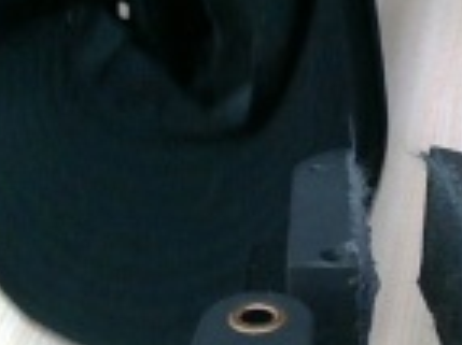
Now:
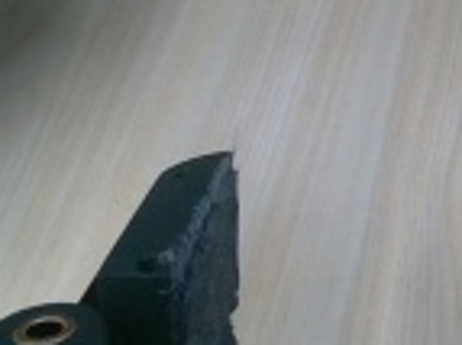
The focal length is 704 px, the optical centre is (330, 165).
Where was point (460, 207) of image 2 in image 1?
out of view
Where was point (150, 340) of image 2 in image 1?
on the gripper
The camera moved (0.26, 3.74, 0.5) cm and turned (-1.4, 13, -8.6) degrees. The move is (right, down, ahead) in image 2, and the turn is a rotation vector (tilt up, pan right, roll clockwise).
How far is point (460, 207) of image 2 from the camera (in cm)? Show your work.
Same point in image 1: out of view, so can't triangulate
Depth by eye ≈ 19.6 cm
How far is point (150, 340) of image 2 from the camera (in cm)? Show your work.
Same point in image 1: it moves with the camera, so can't triangulate
Depth by eye ≈ 7.4 cm
